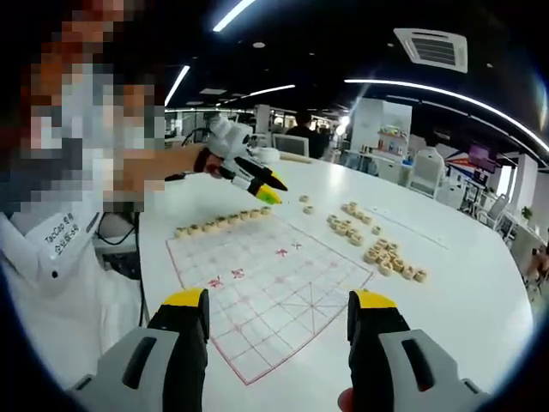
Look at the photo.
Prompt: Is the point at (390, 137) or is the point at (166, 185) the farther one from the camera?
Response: The point at (390, 137), by depth.

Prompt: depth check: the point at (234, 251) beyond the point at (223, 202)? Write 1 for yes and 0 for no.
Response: 0

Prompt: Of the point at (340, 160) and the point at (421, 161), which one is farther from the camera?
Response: The point at (340, 160) is further.

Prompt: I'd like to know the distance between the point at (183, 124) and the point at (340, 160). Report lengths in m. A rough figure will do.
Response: My estimate is 4.9 m.

